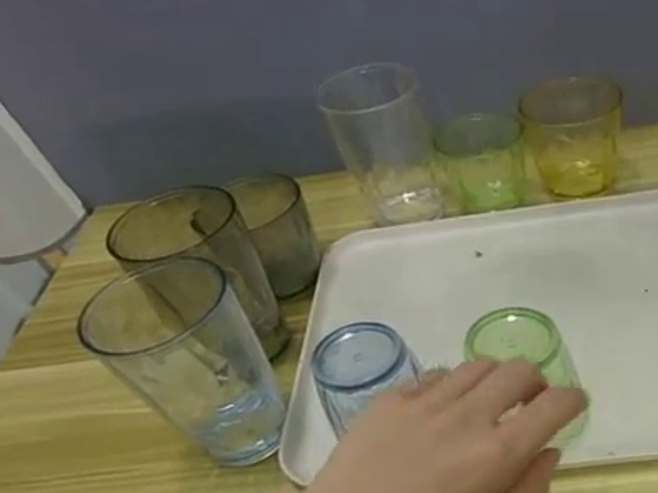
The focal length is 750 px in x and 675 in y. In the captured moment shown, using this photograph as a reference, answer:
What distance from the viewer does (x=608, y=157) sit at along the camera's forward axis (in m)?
0.59

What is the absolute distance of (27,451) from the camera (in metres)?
0.57

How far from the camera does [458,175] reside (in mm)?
616

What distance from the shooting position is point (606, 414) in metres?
0.43

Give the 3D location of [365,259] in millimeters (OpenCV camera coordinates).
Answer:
(31, 12, 616)

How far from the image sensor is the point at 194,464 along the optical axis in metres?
0.51

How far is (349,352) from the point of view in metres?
0.45

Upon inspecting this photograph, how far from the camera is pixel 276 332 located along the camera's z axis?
56.1cm

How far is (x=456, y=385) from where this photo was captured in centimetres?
31.2

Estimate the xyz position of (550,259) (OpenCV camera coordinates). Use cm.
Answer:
(16.7, 1.0, 55.0)

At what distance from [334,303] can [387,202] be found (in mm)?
119

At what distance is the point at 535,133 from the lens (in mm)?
589

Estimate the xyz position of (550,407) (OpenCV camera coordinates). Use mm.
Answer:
(91, 74, 297)
